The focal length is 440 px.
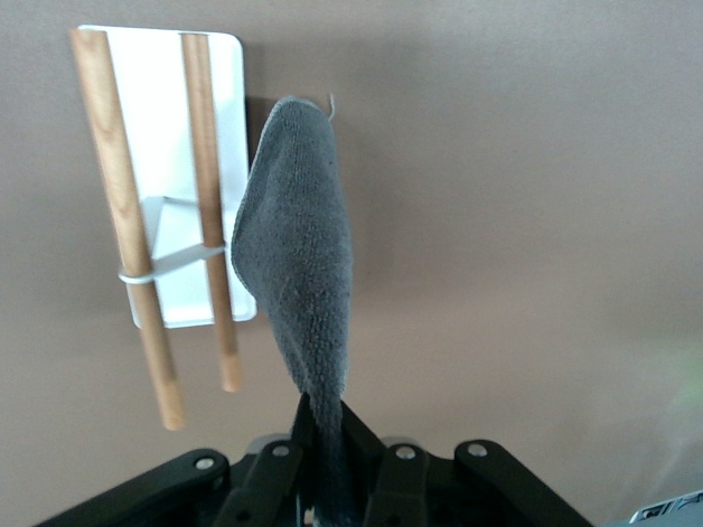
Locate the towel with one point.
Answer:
(301, 278)

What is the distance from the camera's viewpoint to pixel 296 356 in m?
0.143

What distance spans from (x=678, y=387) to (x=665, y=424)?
0.294 ft

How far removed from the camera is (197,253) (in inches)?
10.08

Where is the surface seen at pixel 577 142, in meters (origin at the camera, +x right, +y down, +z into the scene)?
(0.221, -0.118, 0.421)

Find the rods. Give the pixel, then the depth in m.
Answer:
[212, 220], 0.262 m

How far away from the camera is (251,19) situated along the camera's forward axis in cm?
30.5

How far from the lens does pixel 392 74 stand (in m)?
0.347

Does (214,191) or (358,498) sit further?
(214,191)

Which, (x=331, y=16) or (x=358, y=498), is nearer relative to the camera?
(x=358, y=498)

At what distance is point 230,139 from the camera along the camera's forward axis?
33.1cm

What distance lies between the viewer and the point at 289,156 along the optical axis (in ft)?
0.594

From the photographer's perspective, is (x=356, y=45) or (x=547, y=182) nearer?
(x=356, y=45)

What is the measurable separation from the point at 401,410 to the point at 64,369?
361mm

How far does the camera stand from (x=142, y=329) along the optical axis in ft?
0.831

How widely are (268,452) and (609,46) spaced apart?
44.2 cm

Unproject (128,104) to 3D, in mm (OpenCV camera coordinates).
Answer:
(-156, -111, 305)

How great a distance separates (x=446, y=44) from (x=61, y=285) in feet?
1.211

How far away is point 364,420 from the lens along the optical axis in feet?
1.715
